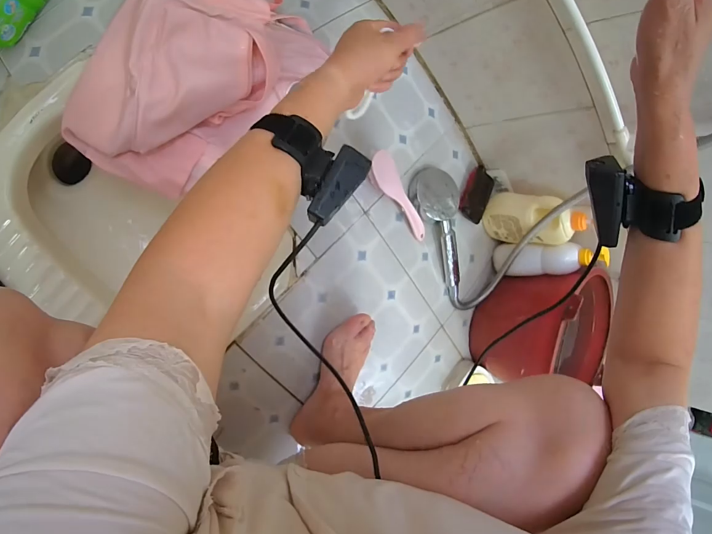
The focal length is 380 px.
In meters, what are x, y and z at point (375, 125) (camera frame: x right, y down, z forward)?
(0.038, -0.246, 0.631)

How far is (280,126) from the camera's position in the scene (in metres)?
0.281

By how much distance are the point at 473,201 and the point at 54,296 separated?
29.57 inches

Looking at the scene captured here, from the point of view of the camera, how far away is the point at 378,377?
0.701 metres

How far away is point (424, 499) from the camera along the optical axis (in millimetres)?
243

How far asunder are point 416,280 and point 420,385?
233 millimetres

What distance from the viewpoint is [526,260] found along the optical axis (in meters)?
0.736

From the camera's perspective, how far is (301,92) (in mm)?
298

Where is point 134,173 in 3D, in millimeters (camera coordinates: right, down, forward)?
(-286, -121, 421)

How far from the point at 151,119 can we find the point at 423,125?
493 mm

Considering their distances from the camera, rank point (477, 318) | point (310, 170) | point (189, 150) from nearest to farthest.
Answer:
point (310, 170) < point (189, 150) < point (477, 318)

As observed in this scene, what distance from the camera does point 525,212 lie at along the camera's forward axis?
0.702 metres

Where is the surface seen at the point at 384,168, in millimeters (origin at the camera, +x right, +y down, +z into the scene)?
(49, -165, 623)

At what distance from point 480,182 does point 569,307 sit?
1.018 ft

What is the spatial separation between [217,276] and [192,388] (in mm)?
80

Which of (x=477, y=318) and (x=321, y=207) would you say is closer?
(x=321, y=207)

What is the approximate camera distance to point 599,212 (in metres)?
0.258

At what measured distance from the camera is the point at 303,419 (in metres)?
0.580

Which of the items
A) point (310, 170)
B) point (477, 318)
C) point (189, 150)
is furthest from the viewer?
point (477, 318)

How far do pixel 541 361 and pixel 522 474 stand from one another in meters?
0.459

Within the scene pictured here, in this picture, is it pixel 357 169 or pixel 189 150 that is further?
pixel 189 150

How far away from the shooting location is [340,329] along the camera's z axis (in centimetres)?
59.8
